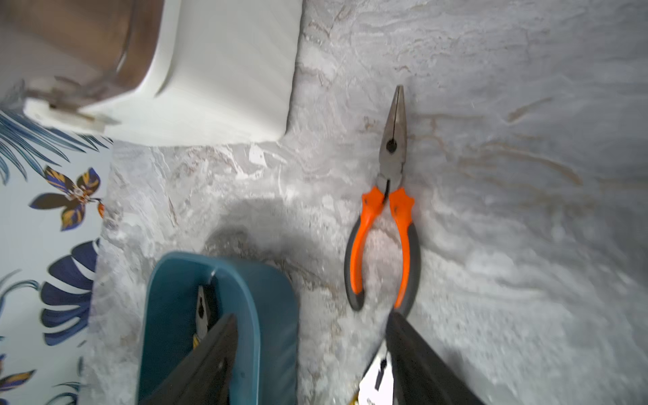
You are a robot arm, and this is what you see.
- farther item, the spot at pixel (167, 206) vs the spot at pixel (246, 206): the spot at pixel (167, 206)
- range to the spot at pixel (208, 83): 15.3 cm
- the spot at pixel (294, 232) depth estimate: 22.7 cm
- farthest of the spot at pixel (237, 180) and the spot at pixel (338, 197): the spot at pixel (237, 180)
